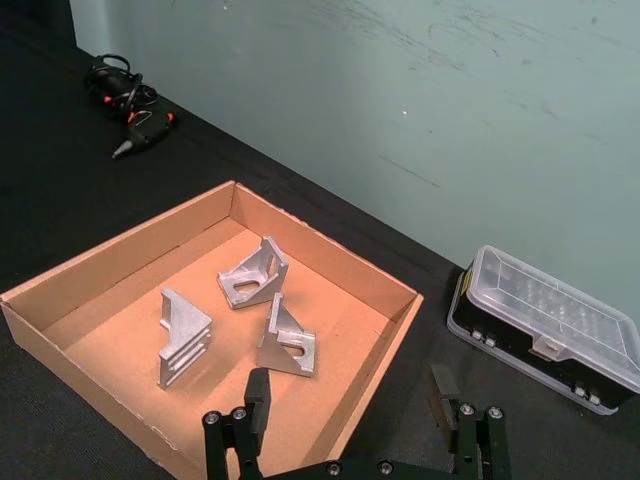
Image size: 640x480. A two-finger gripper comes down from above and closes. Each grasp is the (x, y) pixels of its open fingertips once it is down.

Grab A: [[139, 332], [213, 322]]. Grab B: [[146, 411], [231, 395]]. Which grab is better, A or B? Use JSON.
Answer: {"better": "A", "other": "slips"}

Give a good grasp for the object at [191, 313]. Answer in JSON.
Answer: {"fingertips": [[148, 346], [223, 343]]}

